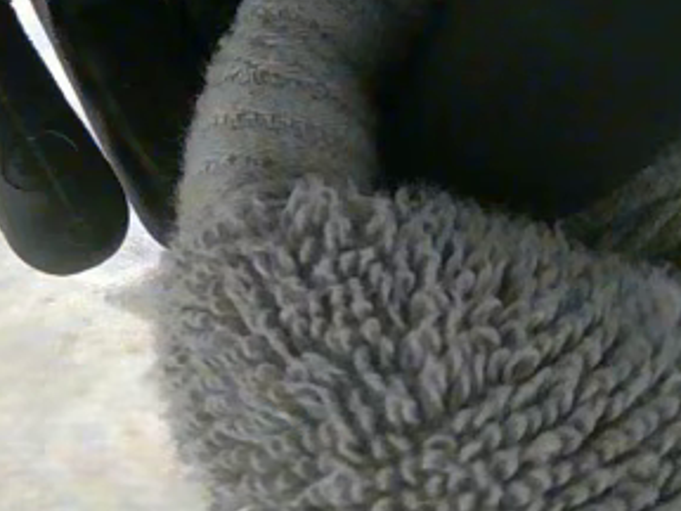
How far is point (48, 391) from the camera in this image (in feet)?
1.95

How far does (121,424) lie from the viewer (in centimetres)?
59.1

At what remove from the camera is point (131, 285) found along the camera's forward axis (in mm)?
621

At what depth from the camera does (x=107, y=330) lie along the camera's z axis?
60.9 centimetres
